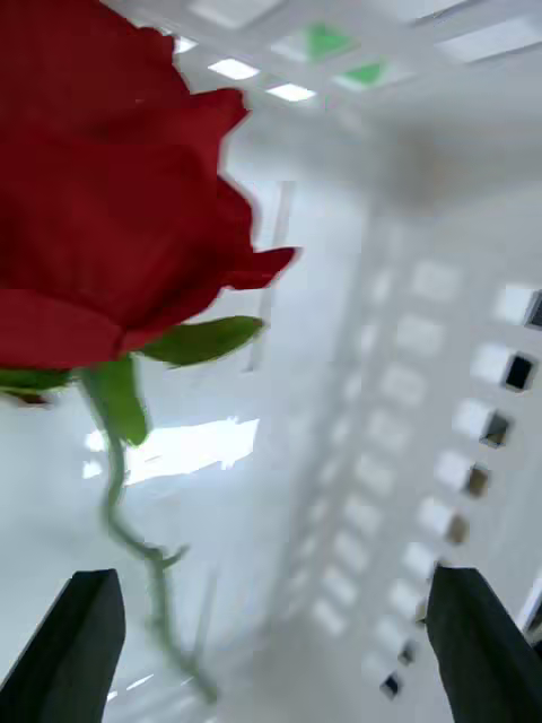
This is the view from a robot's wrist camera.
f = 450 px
What depth does the camera see the point at (390, 281) at? Use centimeters. Roughly is fine. Tell me briefly.
Answer: The distance between the lens and the point at (390, 281) is 22 centimeters.
What depth does the camera see the point at (199, 634) at? Use centimeters. Roughly is fine. Tell me briefly.
Answer: The distance between the lens and the point at (199, 634) is 25 centimeters.
What depth does the camera see the point at (174, 560) at? Use centimeters. Roughly is fine. Tell me briefly.
Answer: The distance between the lens and the point at (174, 560) is 21 centimeters.
What depth does the camera see the point at (197, 612) at? Use centimeters. Roughly is fine. Tell me briefly.
Answer: The distance between the lens and the point at (197, 612) is 23 centimeters.
What depth does the camera see the point at (19, 598) at? Use centimeters. Roughly is fine. Tell me briefly.
Answer: The distance between the lens and the point at (19, 598) is 18 centimeters.
What depth does the camera see the point at (353, 346) at? Use centimeters. Roughly is fine. Tell me briefly.
Answer: The distance between the lens and the point at (353, 346) is 23 centimeters.
Estimate the camera's range to the point at (356, 257). Use centimeters. Roughly is fine. Tell me briefly.
Answer: From the lens, the point at (356, 257) is about 20 centimeters away.
Straight-line distance, the point at (390, 281) to the point at (197, 612)? Use centimeters. Roughly is fine. Tell me briefly.
Answer: The real-world distance between the point at (390, 281) and the point at (197, 612) is approximately 20 centimeters.
